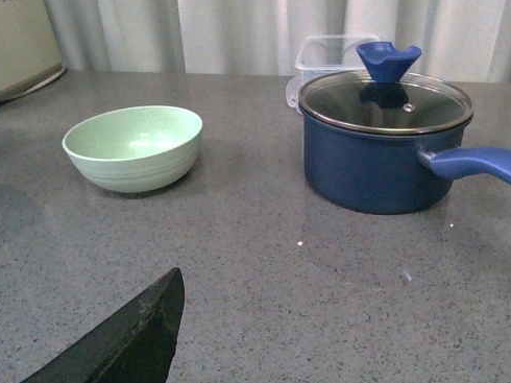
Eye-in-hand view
Relative to my fingers, the green bowl at 132,147 is on my left.
Relative to the camera, the green bowl at 132,147 sits at a depth of 473 mm.
